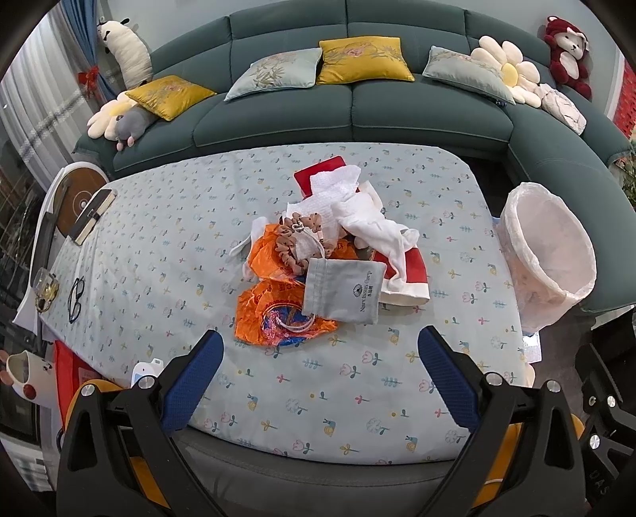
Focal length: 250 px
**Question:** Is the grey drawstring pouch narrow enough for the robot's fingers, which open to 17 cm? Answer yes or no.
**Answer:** yes

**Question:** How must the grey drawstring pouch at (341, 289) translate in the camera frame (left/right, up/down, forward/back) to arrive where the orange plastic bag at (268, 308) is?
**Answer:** left by 8.8 cm, then down by 2.3 cm, then forward by 0.2 cm

